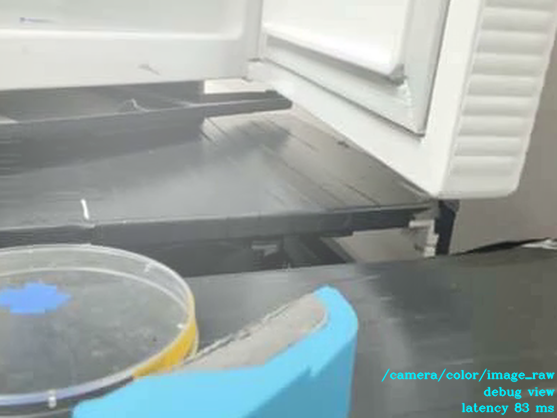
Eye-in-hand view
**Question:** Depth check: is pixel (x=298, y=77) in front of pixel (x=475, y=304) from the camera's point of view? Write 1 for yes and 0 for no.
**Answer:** 0

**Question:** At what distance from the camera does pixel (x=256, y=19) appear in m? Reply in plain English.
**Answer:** I'd say 0.525 m.

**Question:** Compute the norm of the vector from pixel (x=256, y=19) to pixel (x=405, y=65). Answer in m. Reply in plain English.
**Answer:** They're about 0.286 m apart.

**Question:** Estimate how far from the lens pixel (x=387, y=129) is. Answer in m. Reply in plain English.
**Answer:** It's roughly 0.287 m from the lens.

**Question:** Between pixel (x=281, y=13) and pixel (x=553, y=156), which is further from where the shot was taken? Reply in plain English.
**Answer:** Pixel (x=281, y=13) is farther.

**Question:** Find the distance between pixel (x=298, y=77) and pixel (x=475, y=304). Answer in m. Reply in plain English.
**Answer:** Roughly 0.233 m.

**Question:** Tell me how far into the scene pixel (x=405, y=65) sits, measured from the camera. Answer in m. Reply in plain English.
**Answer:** It's about 0.265 m away.

